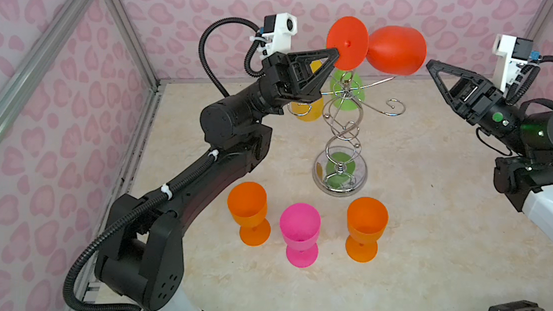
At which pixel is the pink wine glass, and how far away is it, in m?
(301, 221), 0.774 m
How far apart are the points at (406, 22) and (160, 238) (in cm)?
91.2
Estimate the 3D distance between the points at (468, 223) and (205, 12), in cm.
89.9
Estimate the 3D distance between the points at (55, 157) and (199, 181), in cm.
51.5
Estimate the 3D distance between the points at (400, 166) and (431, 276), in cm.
28.5
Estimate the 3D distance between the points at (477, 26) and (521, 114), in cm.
62.3
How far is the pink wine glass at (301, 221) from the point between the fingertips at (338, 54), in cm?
39.3
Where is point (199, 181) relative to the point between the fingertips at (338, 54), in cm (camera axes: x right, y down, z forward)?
-19.5, 18.1, -2.0
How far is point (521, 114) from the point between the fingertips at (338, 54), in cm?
29.8
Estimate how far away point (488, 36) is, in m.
1.142
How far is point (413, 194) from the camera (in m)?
0.972
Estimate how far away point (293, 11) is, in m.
1.072
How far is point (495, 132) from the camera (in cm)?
58.4
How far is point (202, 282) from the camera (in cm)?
83.4
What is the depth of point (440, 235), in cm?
90.3
